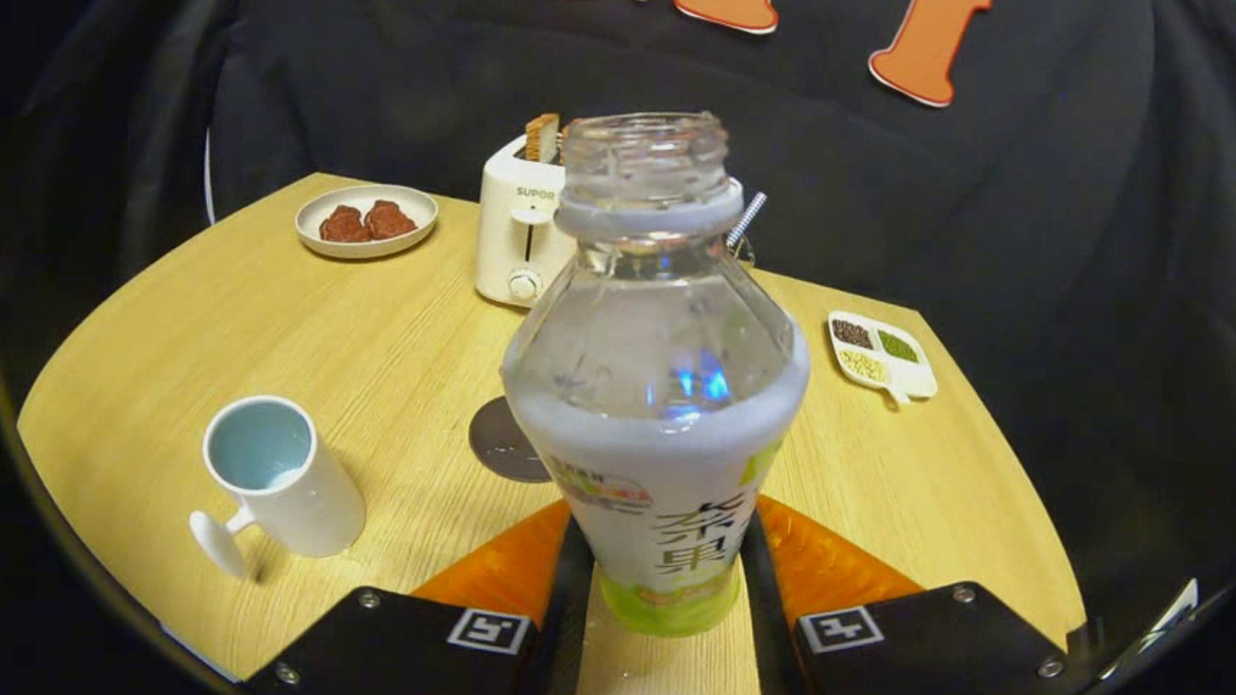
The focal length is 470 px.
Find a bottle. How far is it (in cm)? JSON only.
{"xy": [656, 374], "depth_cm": 7.4}
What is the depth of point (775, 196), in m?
0.67
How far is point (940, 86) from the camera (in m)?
0.55
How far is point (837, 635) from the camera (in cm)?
6.4
